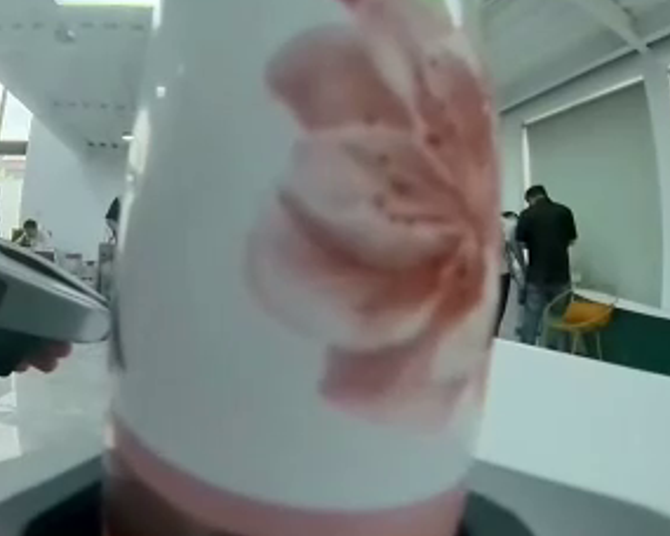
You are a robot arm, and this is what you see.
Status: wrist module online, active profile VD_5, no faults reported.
I'd like the distance from the camera to the bottle at (306, 252). I need it in cm. Roughly is fine. Answer in JSON.
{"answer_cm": 10}
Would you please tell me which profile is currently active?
The active profile is VD_5.
How far away from the viewer does the spot at (262, 436) sit (cm)? Roughly is fine. Answer in JSON.
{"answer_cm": 10}
Compare the depth of the spot at (558, 335) and the spot at (367, 276). Which is farther? Answer in JSON.
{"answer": "spot at (558, 335)"}
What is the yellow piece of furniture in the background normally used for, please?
It is a chair, normally used for sitting on.
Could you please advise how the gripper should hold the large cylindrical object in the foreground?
Grip it gently around its sides, keeping it upright.
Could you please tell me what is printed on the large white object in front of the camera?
A pinkish-red flower
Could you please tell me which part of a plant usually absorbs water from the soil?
The roots usually absorb water from the soil.
Which is nearer to us in this shot, the spot at (518, 125) or the spot at (118, 367)? Answer in JSON.
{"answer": "spot at (118, 367)"}
